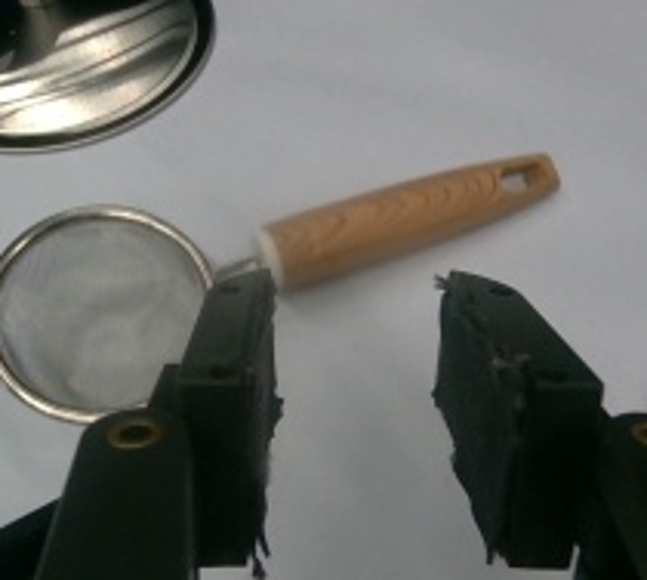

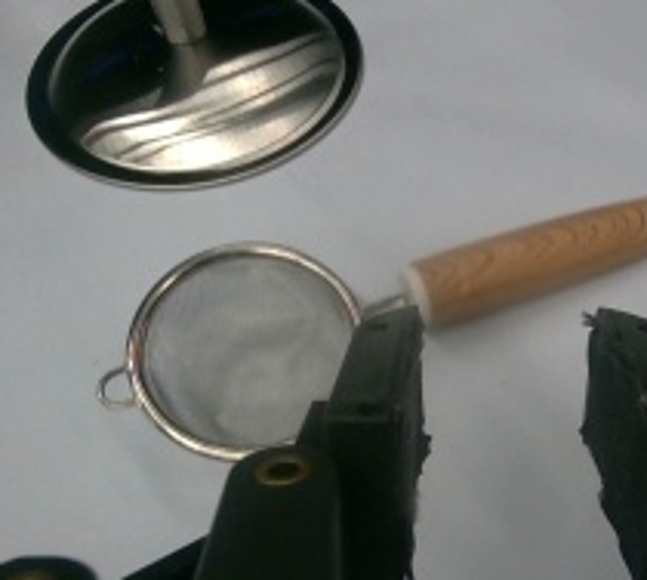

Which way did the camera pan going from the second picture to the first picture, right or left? Right.
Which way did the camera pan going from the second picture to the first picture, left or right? Right.
